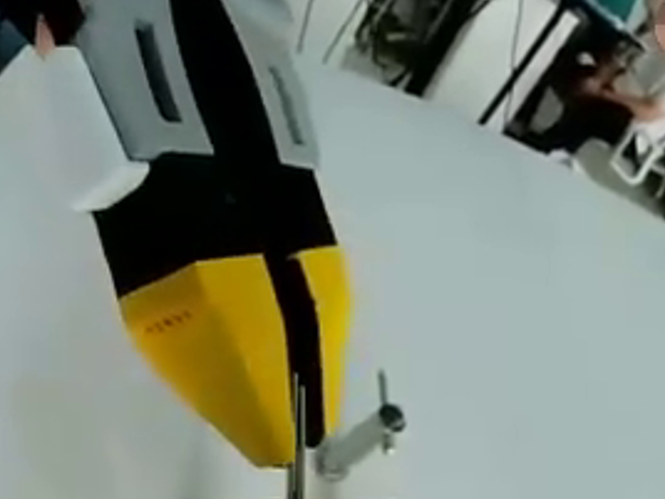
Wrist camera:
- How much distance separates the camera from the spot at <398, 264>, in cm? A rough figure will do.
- 37 centimetres.
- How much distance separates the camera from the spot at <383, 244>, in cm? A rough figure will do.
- 38 centimetres.
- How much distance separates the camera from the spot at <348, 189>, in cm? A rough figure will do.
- 40 centimetres.
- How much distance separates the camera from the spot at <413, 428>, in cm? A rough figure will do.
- 28 centimetres.
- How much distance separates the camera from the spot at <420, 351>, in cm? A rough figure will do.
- 32 centimetres.
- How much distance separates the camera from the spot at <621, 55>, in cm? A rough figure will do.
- 214 centimetres.
